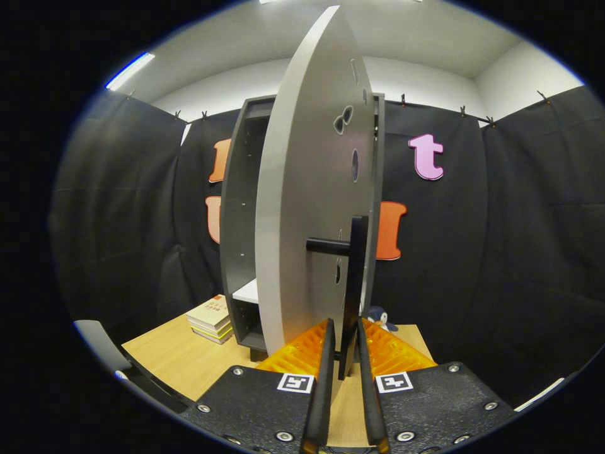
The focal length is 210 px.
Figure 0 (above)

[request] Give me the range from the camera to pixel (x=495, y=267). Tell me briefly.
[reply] Around 64.1 cm.
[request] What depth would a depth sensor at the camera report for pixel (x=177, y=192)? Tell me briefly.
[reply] The depth is 109.3 cm.
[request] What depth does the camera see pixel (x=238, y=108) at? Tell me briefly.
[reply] 106.3 cm or so.
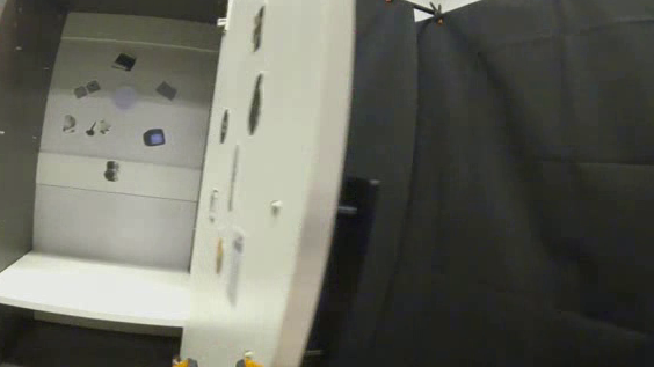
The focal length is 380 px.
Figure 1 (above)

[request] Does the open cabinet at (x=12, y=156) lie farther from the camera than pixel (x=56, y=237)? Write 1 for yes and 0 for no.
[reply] 0
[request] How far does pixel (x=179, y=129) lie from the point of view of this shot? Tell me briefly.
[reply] 68.1 cm.
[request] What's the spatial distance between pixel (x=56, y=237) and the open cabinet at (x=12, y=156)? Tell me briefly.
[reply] 22.1 cm or so.
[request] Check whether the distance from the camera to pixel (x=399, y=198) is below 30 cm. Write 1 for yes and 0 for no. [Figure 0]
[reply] 0
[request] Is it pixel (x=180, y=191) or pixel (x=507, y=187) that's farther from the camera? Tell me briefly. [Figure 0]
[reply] Probably pixel (x=180, y=191).
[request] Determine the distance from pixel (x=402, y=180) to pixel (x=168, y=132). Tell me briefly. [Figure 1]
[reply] Estimated: 69.3 cm.
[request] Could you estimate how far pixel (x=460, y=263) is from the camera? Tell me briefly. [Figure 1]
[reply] Around 108.3 cm.
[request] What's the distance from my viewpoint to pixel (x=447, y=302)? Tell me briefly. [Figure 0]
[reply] It's 73.5 cm away.
